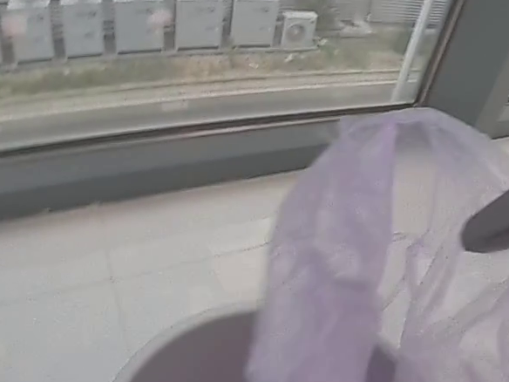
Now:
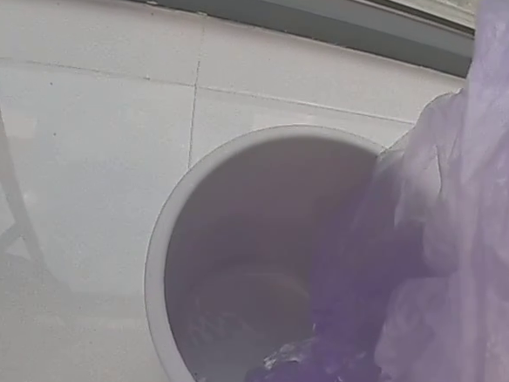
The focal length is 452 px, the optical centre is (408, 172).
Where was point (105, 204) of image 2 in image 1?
out of view
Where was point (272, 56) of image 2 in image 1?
[175, 218]
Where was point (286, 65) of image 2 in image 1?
[191, 222]
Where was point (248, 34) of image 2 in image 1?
[145, 206]
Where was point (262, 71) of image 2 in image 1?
[170, 238]
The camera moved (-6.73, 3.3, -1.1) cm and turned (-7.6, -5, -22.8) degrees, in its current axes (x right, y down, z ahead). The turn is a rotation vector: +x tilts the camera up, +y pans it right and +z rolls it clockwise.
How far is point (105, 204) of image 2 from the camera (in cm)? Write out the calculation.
In image 1: out of view, so can't triangulate
Depth ≈ 42.6 cm
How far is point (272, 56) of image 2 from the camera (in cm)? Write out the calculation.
In image 1: (175, 218)
Lens distortion: too large to triangulate
Depth ≈ 64.6 cm
